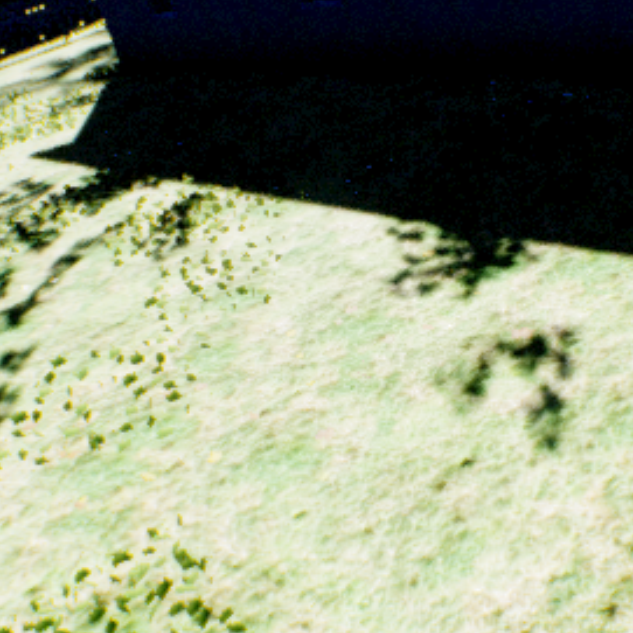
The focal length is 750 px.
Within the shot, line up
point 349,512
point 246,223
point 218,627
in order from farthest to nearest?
point 246,223, point 349,512, point 218,627

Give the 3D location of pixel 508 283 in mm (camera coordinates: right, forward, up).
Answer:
(1620, 6082, 281)

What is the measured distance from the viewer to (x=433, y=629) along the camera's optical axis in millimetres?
3716

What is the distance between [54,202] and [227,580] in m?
7.95

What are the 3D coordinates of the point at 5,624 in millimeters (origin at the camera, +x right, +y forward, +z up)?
(-1745, 4595, -1758)

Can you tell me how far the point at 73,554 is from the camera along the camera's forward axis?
16.1 ft

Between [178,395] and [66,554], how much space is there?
1473 millimetres

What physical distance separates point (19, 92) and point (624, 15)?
14693 mm

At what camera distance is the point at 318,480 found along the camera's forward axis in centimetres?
482

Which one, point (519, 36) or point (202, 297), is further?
point (519, 36)

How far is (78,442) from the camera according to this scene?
5906 millimetres

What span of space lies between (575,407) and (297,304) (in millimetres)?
2835

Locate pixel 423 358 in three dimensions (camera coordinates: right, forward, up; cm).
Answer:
(83, 556, -31)

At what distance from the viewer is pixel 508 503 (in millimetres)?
4212

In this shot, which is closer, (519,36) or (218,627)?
(218,627)

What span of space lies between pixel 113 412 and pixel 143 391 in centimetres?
27

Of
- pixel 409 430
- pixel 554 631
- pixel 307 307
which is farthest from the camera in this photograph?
pixel 307 307

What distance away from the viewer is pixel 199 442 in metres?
5.49

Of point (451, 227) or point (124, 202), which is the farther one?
point (124, 202)

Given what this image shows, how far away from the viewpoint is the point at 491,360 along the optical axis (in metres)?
5.31

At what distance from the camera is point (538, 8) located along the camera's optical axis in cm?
1048

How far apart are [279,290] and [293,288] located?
0.44 ft

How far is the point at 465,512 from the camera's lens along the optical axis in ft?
13.9
